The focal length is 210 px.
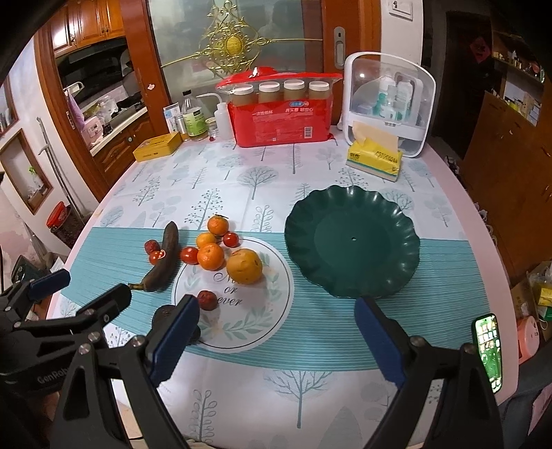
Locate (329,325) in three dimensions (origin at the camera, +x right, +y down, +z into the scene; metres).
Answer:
(0.073, 0.122, 0.269)

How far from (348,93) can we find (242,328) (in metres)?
0.575

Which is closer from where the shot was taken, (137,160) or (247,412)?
(247,412)

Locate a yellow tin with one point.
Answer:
[157, 147]

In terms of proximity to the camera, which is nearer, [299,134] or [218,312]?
[218,312]

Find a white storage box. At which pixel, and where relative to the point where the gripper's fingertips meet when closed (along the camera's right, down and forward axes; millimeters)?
(388,104), offset (299, -395, 294)

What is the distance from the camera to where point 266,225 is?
0.390m

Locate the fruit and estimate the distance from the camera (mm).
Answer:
(244,266), 288 mm

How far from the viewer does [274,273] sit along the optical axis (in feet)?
1.078

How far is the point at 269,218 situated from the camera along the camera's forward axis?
400mm

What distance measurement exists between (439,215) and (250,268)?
0.421 m

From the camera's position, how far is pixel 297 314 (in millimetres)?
285

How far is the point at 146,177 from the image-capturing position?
561 millimetres

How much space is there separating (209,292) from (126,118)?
72.00 inches

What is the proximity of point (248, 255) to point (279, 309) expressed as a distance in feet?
0.295

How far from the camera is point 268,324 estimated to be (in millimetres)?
279

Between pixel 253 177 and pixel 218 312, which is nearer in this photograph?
pixel 218 312

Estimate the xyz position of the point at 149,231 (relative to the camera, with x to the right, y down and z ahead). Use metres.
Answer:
(-0.286, -0.014, 0.410)

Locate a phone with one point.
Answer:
(488, 351)

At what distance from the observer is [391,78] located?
41.1 cm

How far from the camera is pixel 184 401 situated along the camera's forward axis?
20.8 centimetres

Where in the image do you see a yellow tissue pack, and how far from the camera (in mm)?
[374, 161], 435 mm
